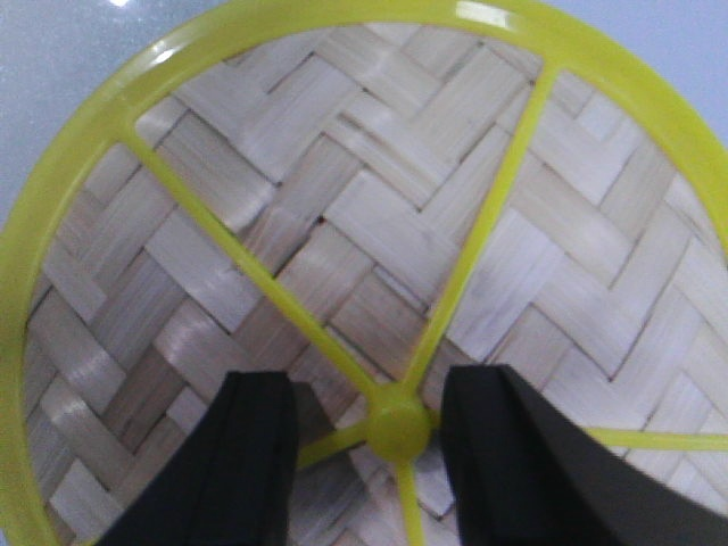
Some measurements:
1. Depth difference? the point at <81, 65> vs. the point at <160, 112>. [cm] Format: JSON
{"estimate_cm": 2}
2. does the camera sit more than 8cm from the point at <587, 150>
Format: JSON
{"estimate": true}
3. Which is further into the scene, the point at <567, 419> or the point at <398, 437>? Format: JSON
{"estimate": "point at <398, 437>"}
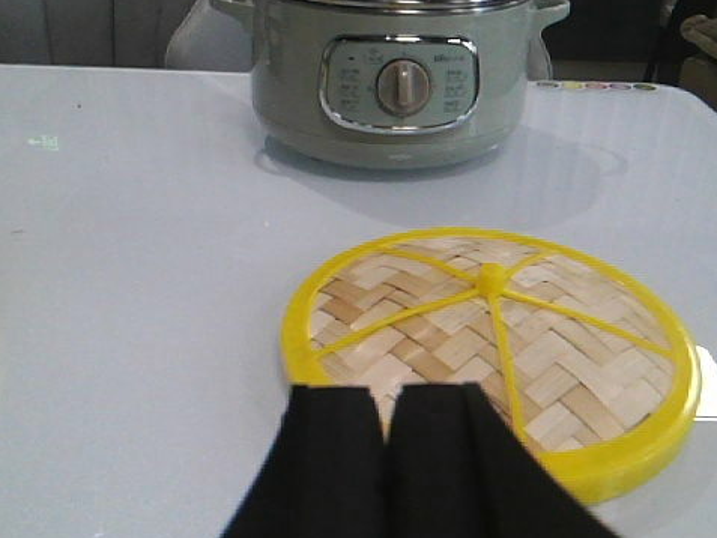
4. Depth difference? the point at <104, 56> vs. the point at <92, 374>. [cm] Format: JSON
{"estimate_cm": 106}
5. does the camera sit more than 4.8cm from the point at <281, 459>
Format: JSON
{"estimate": true}
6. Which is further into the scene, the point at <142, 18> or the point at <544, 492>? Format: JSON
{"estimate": "point at <142, 18>"}
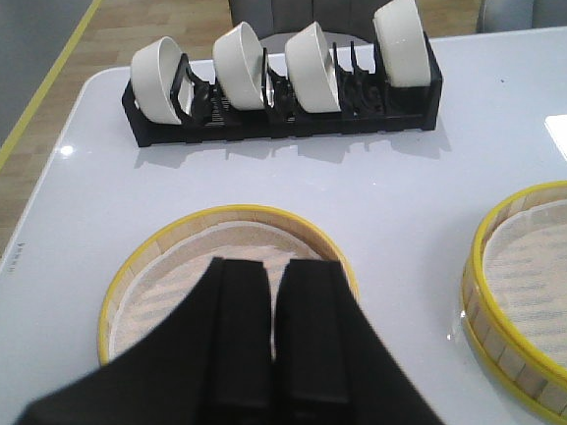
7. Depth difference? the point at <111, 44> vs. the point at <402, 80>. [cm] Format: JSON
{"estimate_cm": 185}
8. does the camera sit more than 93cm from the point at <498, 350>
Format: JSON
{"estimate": false}
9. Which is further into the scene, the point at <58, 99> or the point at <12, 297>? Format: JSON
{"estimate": "point at <58, 99>"}
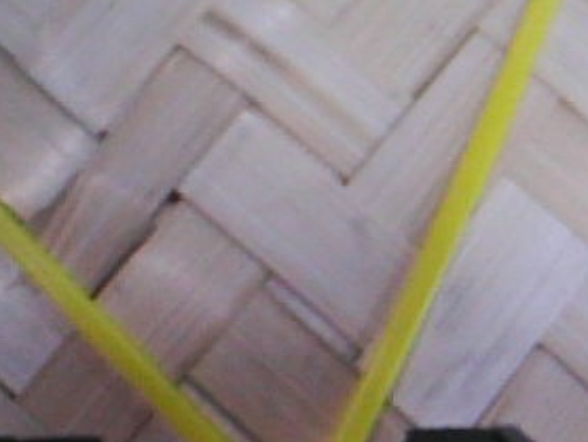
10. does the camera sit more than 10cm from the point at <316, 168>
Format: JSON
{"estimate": true}
